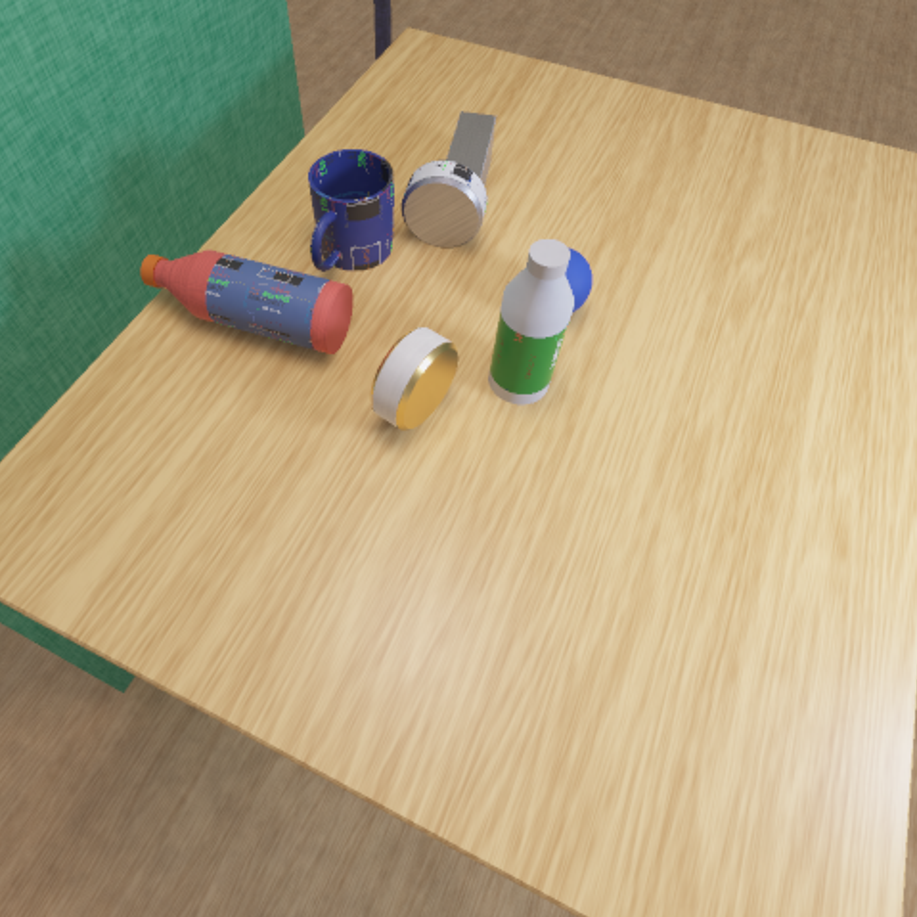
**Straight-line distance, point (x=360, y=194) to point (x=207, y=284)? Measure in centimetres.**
21 centimeters

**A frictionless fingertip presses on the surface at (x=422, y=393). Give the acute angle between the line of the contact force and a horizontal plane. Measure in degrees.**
1°

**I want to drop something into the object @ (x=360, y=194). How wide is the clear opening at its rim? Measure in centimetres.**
8 centimeters

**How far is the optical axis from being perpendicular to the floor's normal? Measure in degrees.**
58°

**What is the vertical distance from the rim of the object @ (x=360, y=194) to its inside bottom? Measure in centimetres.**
8 centimeters

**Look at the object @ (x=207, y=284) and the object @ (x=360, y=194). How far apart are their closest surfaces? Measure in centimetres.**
2 centimeters

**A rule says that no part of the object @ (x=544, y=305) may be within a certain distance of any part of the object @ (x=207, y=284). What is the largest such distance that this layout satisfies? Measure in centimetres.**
14 centimeters

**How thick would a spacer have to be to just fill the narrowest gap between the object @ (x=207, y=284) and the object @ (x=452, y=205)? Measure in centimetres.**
12 centimeters

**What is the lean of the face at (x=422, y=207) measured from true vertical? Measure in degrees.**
0°

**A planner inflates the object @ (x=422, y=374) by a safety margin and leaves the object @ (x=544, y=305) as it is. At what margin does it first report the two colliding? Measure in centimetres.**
3 centimeters

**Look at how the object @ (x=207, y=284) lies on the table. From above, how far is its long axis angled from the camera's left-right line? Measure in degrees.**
17°

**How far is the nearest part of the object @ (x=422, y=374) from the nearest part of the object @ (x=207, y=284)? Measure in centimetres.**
7 centimeters

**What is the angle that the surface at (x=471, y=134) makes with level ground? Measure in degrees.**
0°

